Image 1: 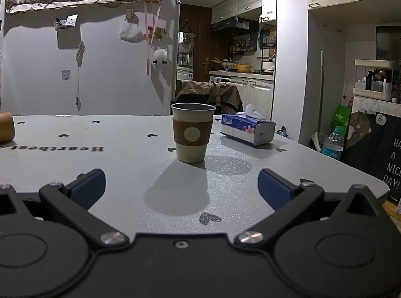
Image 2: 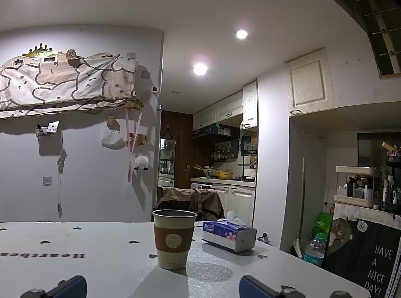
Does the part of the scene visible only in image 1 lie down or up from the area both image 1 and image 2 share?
Down.
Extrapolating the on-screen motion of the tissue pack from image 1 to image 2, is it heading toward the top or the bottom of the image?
The bottom.
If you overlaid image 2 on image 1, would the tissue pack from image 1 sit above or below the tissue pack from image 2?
Above.
